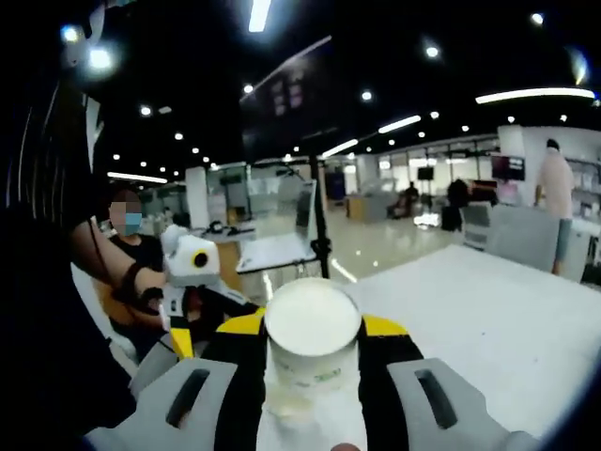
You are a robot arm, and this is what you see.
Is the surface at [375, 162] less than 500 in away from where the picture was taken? Yes
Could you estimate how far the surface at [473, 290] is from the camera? The camera sees the surface at [473, 290] at a depth of 19.9 in.
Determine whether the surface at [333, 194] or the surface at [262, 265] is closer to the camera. In the comparison between the surface at [333, 194] and the surface at [262, 265], the closer to the camera is the surface at [262, 265].
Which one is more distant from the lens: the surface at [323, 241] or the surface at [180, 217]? Of the two, the surface at [323, 241] and the surface at [180, 217], the farther is the surface at [180, 217].
